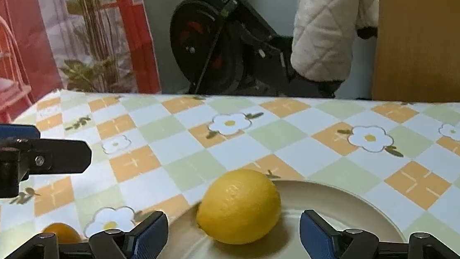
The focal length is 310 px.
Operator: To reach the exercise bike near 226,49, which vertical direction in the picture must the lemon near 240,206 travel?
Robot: Up.
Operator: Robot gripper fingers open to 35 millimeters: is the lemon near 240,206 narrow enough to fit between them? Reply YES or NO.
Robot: NO.
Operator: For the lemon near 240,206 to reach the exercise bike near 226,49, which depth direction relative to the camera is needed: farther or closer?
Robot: Farther.
